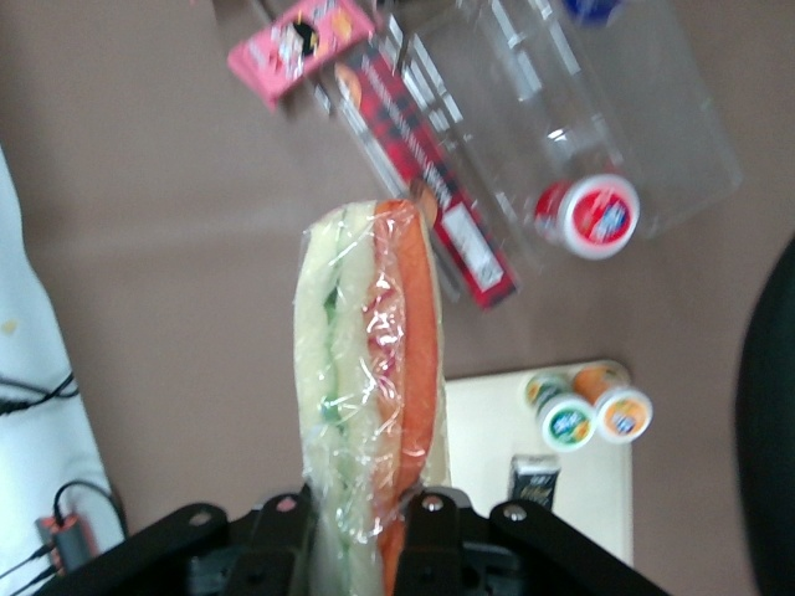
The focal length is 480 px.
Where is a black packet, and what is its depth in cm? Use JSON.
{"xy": [534, 478], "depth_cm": 56.3}
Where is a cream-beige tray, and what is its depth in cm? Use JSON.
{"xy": [497, 435], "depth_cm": 57.8}
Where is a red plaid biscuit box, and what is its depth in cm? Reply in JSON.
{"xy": [429, 186], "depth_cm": 39.8}
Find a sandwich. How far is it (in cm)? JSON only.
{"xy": [369, 397], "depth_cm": 15.1}
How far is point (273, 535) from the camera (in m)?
0.098
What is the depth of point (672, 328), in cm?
54.9
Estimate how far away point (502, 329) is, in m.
0.547
